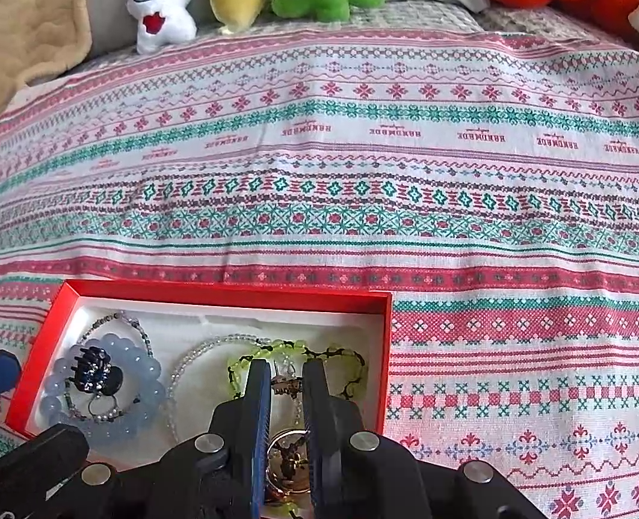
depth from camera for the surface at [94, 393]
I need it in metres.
Its depth is about 0.152 m.
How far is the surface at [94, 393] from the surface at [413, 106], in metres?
It's about 0.308 m.
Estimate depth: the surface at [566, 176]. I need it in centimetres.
23.8 cm or so.
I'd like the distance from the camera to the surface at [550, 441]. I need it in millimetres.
Looks like 136 mm.
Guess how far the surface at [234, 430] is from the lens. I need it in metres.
Approximately 0.081 m.
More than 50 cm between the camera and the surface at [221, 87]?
No
